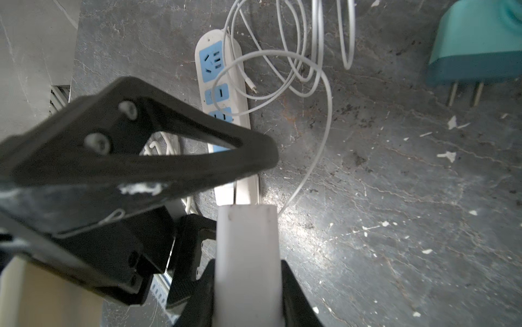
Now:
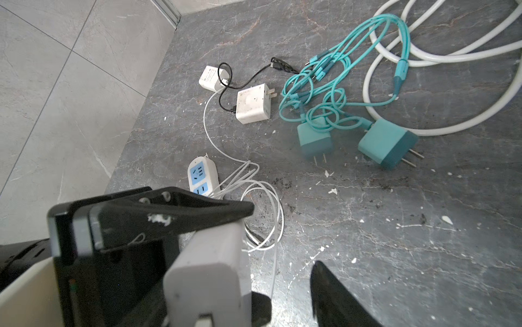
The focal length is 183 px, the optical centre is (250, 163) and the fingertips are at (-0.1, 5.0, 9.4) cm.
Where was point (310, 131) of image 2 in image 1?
[489, 25]
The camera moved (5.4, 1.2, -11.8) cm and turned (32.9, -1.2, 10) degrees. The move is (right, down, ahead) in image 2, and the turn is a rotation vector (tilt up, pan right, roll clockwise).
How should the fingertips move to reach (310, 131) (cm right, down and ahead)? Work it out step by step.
Match in image 1: (489, 25)
Lens distortion: small
With the camera's turn undone = (489, 25) rotated by (-32.9, 1.2, -10) degrees = (426, 119)
Shift in x = 426 - 310 = 116 px
Pixels from centre = 426 - 250 = 176 px
Depth = (focal length * move right - pixels from centre * move ahead) / shift = (183 * 5.4 - 176 * (-11.8)) / 116 = (988.2 - (-2076.8)) / 116 = 3065 / 116 = 26.4 cm
Right of the camera ~ 8.7 cm
Down from the camera ~ -4.3 cm
Offset = (right, down, depth) - fingertips = (8.7, -4.3, 26.4) - (-0.1, 5.0, 9.4) = (8.8, -9.3, 17.0) cm
Would closing now pinch that exact spot? no
